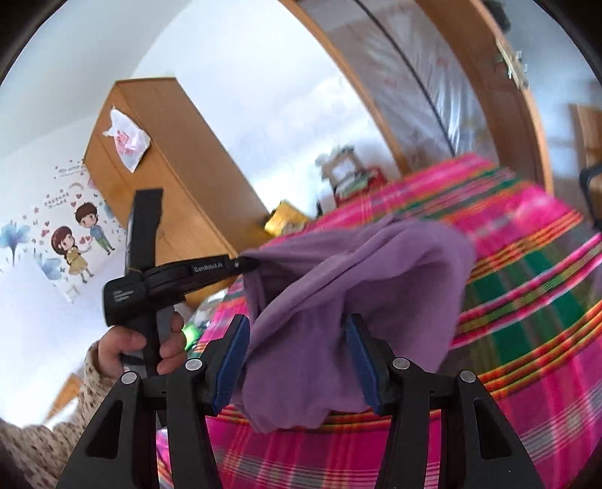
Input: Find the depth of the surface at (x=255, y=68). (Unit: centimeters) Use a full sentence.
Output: The surface at (x=255, y=68) is at a depth of 108.4 centimeters.
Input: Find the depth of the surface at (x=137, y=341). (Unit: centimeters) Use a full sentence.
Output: The surface at (x=137, y=341) is at a depth of 13.7 centimeters.
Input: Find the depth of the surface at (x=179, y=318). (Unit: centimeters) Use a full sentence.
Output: The surface at (x=179, y=318) is at a depth of 18.4 centimeters.
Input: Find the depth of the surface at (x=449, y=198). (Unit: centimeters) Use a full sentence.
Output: The surface at (x=449, y=198) is at a depth of 37.5 centimeters.
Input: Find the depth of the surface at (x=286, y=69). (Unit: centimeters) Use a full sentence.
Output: The surface at (x=286, y=69) is at a depth of 105.7 centimeters.
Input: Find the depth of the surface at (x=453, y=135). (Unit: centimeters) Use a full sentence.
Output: The surface at (x=453, y=135) is at a depth of 121.7 centimeters.
